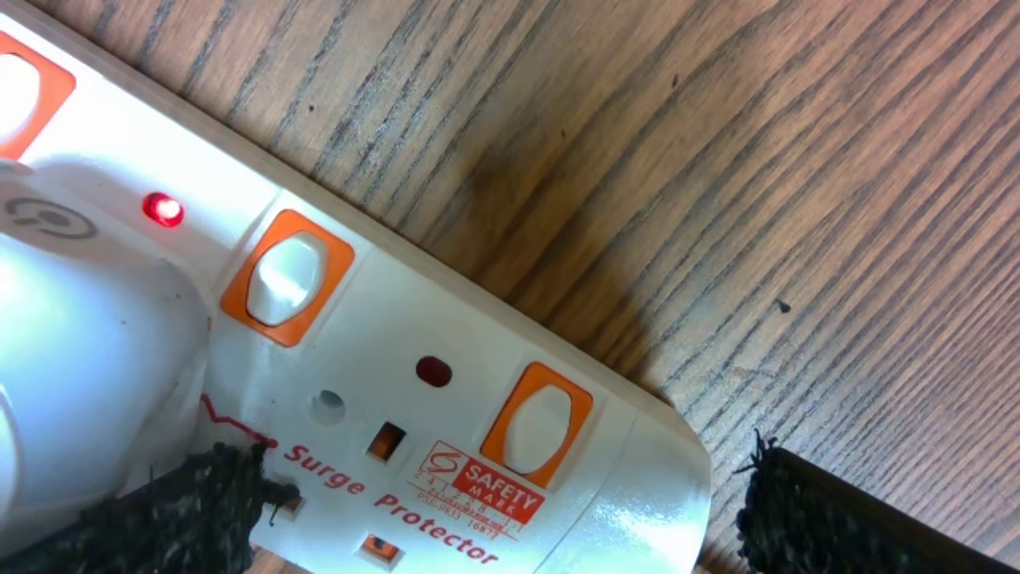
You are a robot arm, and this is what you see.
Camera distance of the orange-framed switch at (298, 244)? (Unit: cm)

Approximately 9.5 cm.

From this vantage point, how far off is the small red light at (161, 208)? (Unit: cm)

Around 9.0 cm.

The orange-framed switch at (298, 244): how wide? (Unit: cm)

1.5 cm

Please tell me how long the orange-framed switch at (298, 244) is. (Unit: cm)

Best guess, 2.2 cm.

